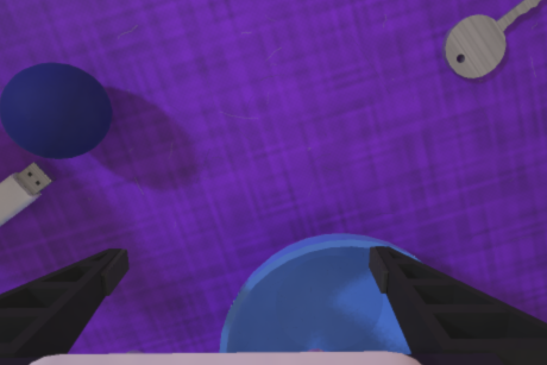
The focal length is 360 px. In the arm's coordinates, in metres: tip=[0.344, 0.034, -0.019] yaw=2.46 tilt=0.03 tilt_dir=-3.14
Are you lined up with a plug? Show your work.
Plug: at (7, 199)
Spot straight below the gripper: (255, 200)
Error right in the picture ≈ -0.116 m
Error up in the picture ≈ 0.006 m
Picture right, in the arm's axes = (cos(yaw), sin(yaw)) = (cos(2.46), sin(2.46)) = (-0.777, 0.630)
Picture up, in the arm's axes = (-sin(yaw), cos(yaw)) = (-0.630, -0.777)
Move = error right × picture right + error up × picture up = -0.116 × (-0.777, 0.630) + 0.006 × (-0.630, -0.777) = (0.086, -0.078) m
New position = tip + move = (0.344, 0.034) + (0.086, -0.078) = (0.430, -0.044) m
Length of the move = √(0.086² + (-0.078)²) = 0.116 m
Lined up (within 0.02 m)? 0.116 ≥ 0.02, so no
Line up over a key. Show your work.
Key: at (482, 39)
Spot straight below the gripper: (255, 200)
Error right in the picture ≈ 0.106 m
Error up in the picture ≈ 0.078 m
Picture right, in the arm's axes = (cos(yaw), sin(yaw)) = (cos(2.46), sin(2.46)) = (-0.777, 0.630)
Picture up, in the arm's axes = (-sin(yaw), cos(yaw)) = (-0.630, -0.777)
Move = error right × picture right + error up × picture up = 0.106 × (-0.777, 0.630) + 0.078 × (-0.630, -0.777) = (-0.132, 0.006) m
New position = tip + move = (0.344, 0.034) + (-0.132, 0.006) = (0.212, 0.040) m
Length of the move = √((-0.132)² + 0.006²) = 0.132 m
Lined up before the move (within 0.02 m)? 0.132 ≥ 0.02, so no
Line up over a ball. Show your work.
Ball: at (55, 111)
Spot straight below the gripper: (255, 200)
Error right in the picture ≈ -0.072 m
Error up in the picture ≈ 0.050 m
Picture right, in the arm's axes = (cos(yaw), sin(yaw)) = (cos(2.46), sin(2.46)) = (-0.777, 0.630)
Picture up, in the arm's axes = (-sin(yaw), cos(yaw)) = (-0.630, -0.777)
Move = error right × picture right + error up × picture up = -0.072 × (-0.777, 0.630) + 0.050 × (-0.630, -0.777) = (0.024, -0.084) m
New position = tip + move = (0.344, 0.034) + (0.024, -0.084) = (0.368, -0.050) m
Length of the move = √(0.024² + (-0.084)²) = 0.087 m
Lined up before the move (within 0.02 m)? 0.087 ≥ 0.02, so no
